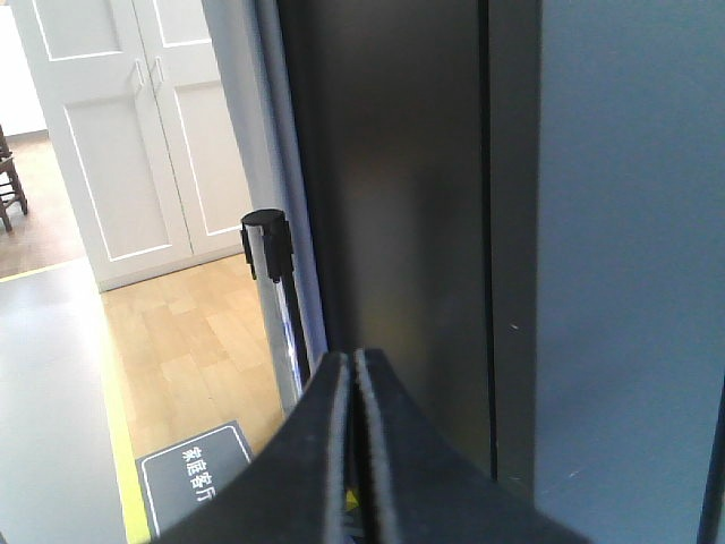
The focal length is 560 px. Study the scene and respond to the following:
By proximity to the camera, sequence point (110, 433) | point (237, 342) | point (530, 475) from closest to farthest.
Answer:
point (530, 475)
point (110, 433)
point (237, 342)

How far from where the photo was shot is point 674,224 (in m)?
0.647

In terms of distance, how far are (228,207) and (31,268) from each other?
4.145ft

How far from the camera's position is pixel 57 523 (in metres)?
1.507

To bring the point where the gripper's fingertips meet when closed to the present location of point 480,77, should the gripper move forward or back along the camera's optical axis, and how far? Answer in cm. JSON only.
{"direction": "forward", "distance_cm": 45.3}

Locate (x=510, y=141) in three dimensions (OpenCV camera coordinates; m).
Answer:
(0.163, -0.106, 0.562)

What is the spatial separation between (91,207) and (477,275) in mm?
2496

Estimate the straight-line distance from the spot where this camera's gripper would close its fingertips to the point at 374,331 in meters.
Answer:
0.897

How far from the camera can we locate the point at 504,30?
52.7cm

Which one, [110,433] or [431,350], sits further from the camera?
[110,433]

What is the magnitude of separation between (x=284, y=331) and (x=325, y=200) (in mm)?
273

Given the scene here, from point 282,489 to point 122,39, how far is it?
285.1 cm

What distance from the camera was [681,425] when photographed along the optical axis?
791mm

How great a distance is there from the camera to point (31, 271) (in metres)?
3.221

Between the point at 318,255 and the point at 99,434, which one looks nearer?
the point at 318,255

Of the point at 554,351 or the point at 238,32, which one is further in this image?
the point at 238,32

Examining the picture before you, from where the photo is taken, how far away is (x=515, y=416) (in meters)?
0.677

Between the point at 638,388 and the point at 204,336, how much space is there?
188.2cm

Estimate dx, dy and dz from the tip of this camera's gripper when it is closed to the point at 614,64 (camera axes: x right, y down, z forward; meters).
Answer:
(0.252, -0.203, 0.411)

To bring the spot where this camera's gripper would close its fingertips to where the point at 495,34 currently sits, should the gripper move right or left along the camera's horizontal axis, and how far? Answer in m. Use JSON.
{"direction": "right", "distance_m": 0.142}

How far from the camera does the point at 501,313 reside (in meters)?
0.647

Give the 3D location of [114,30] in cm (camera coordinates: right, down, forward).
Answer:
(-104.0, -97.1, 252.9)

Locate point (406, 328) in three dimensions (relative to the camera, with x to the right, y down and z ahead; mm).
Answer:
(93, 129, 885)

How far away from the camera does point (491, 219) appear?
0.620m

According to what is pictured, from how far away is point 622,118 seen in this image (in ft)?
1.832

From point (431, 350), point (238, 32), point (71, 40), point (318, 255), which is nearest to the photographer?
point (431, 350)

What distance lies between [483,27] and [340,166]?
434 mm
